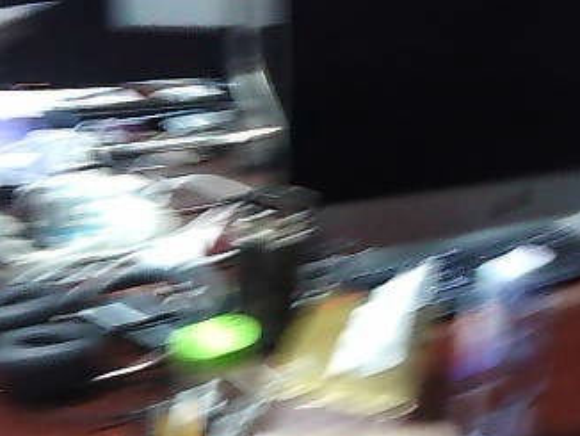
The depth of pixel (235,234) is 29.9 inches.
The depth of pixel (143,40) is 51.1 inches.
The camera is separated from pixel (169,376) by 29.9 inches.
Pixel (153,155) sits 51.5 inches from the camera.
